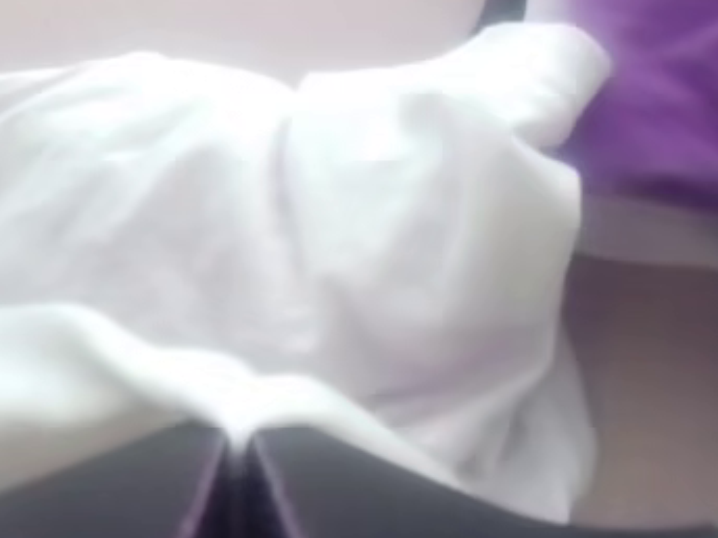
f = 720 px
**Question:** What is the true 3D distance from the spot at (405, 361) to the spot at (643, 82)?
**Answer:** About 79 mm.

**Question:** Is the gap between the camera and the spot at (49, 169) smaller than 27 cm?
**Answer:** Yes.

